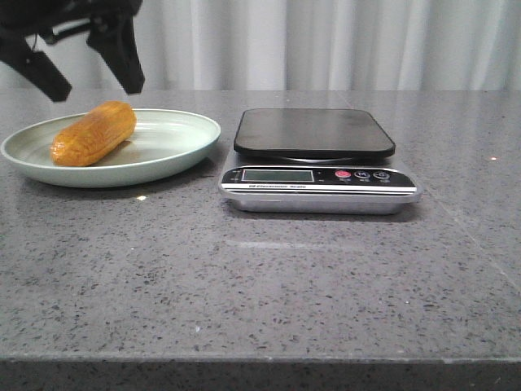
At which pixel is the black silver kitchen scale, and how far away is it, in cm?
(304, 155), 32.3 cm
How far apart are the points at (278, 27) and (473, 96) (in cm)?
39.2
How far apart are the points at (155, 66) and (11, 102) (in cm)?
29.8
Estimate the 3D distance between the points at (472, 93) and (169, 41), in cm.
60.1
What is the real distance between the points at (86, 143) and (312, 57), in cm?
57.5
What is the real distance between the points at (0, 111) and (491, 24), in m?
0.94
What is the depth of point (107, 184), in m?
0.31
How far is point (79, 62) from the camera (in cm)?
77.1
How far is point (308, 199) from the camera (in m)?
0.28
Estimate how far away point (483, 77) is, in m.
0.75
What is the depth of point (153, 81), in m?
0.78
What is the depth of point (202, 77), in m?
0.76
